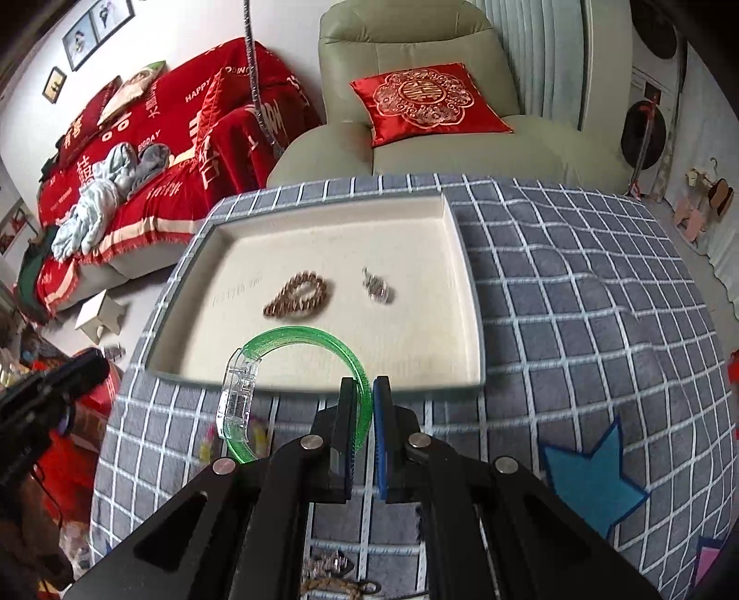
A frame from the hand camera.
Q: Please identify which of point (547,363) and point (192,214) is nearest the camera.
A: point (547,363)
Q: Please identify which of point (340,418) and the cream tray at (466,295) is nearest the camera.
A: point (340,418)
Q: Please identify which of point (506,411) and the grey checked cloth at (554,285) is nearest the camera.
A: point (506,411)
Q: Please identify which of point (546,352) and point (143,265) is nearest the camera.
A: point (546,352)
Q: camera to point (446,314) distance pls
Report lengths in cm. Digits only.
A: 22.9
